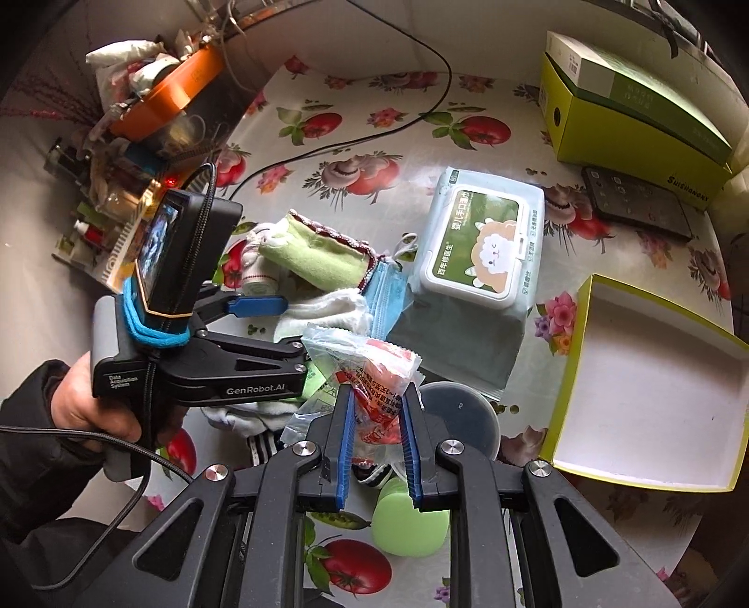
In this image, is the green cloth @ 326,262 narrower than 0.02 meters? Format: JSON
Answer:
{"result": false}
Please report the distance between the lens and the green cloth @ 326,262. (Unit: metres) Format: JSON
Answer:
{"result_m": 0.241}
